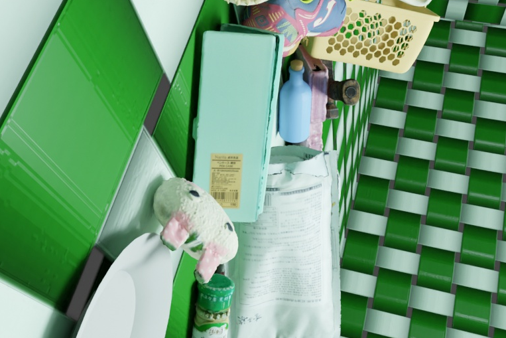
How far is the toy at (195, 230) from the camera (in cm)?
51.4
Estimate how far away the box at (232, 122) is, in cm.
57.2
